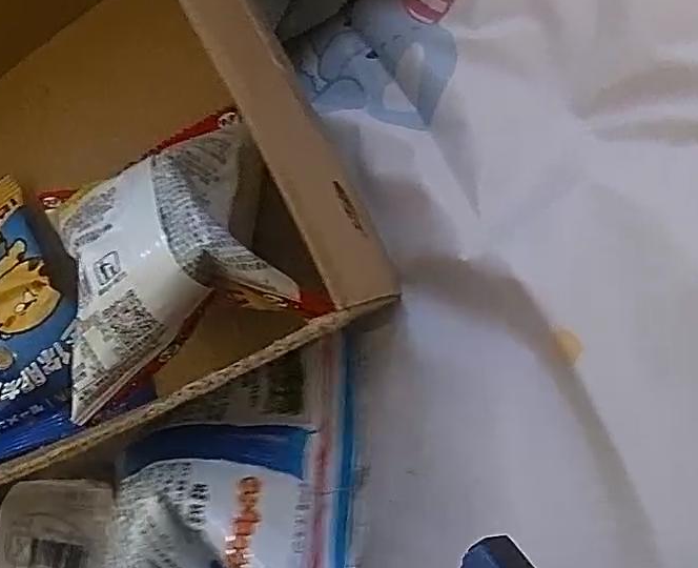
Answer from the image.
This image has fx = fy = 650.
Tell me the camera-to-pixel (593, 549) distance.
16.1 centimetres
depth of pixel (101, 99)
25.5 centimetres
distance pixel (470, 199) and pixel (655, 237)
6.4 centimetres
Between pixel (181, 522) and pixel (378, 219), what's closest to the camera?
pixel (181, 522)
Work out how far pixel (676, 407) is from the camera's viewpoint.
16.5 centimetres
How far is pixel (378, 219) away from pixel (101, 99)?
12.9 centimetres
